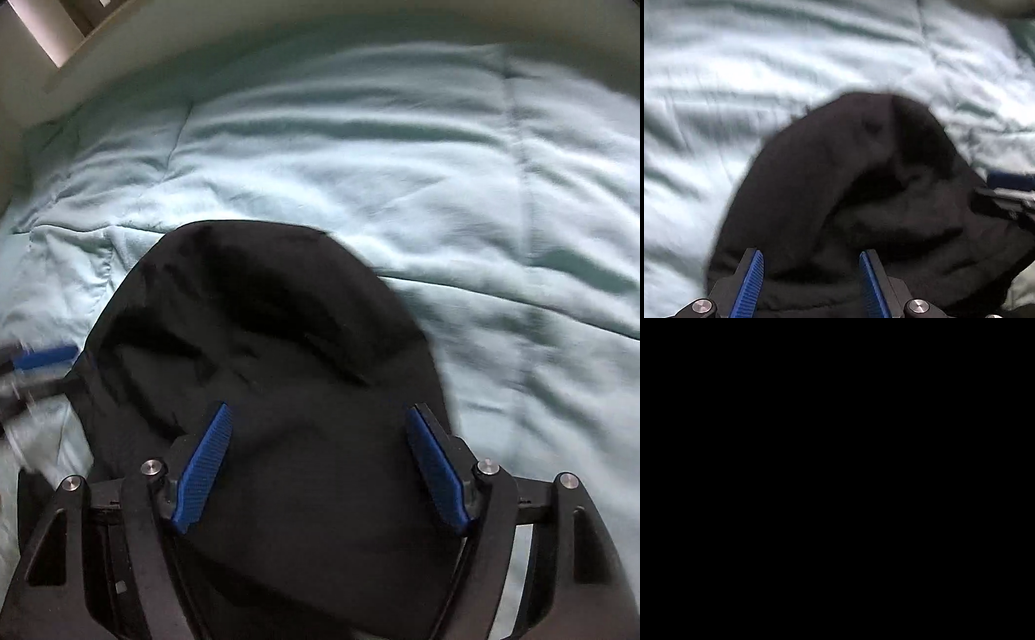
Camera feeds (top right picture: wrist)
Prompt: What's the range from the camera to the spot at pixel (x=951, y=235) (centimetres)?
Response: Maybe 20.1 centimetres.

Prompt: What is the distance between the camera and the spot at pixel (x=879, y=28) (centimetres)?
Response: I'd estimate 31.3 centimetres.

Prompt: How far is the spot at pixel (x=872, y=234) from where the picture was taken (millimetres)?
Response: The camera is 179 millimetres from the spot at pixel (x=872, y=234).

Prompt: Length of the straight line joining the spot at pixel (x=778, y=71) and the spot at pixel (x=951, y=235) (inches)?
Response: Approximately 7.9 inches.

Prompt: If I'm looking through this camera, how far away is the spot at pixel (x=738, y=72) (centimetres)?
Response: Close to 19.5 centimetres.

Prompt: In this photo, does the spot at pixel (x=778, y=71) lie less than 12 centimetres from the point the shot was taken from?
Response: nope

